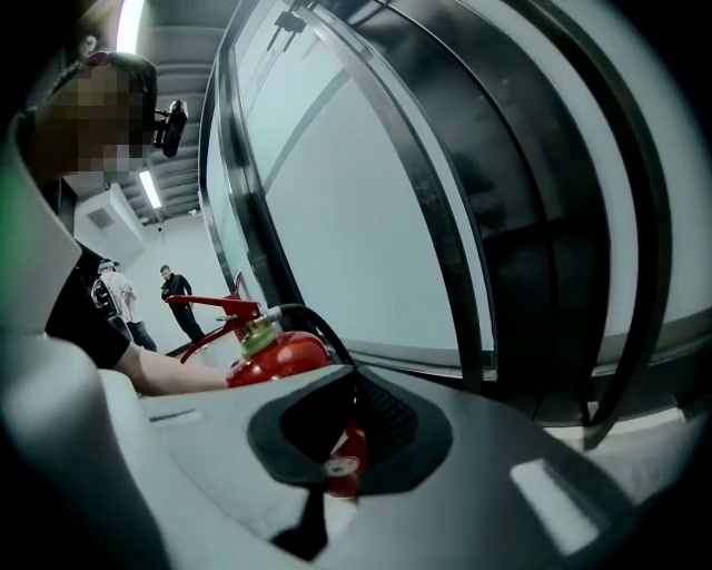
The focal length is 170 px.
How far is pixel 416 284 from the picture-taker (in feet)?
1.03

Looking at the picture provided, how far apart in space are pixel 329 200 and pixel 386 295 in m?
0.27

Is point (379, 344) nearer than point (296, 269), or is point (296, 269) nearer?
point (379, 344)

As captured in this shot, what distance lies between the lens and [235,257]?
4.869ft

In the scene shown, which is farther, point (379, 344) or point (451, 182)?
point (379, 344)

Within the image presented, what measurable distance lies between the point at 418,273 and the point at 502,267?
14.2 centimetres

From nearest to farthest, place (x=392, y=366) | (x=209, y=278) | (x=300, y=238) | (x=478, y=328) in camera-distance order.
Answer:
1. (x=478, y=328)
2. (x=392, y=366)
3. (x=300, y=238)
4. (x=209, y=278)

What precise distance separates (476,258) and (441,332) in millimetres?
163

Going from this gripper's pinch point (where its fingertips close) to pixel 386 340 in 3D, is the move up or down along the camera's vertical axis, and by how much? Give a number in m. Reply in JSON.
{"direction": "down", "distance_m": 0.098}

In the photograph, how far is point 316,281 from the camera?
54.2 centimetres

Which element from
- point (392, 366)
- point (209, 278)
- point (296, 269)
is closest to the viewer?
point (392, 366)

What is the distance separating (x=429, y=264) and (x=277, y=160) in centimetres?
59.1

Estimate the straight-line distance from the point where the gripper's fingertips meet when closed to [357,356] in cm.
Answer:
46.4

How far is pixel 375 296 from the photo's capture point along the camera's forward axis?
396 millimetres

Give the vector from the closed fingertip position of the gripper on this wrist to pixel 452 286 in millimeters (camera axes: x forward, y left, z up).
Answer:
(72, -116, 48)

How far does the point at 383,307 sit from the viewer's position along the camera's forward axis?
39.2cm

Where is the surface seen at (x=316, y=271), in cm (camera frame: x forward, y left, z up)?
(52.2, 13.0, 3.6)

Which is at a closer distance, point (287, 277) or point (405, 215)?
point (405, 215)

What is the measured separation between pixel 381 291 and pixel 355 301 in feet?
0.32

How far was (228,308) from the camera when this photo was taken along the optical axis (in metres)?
0.15

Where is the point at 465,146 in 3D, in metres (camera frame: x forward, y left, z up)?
(0.170, -0.148, 0.188)

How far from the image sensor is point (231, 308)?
151mm

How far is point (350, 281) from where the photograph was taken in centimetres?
43.4

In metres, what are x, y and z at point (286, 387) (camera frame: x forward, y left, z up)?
(0.073, 0.036, -0.053)

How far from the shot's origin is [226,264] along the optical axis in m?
2.07

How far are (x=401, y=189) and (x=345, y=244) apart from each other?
0.18 meters

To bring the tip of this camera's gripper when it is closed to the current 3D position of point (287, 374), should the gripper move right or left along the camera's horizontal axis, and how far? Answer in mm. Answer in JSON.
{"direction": "left", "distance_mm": 59}
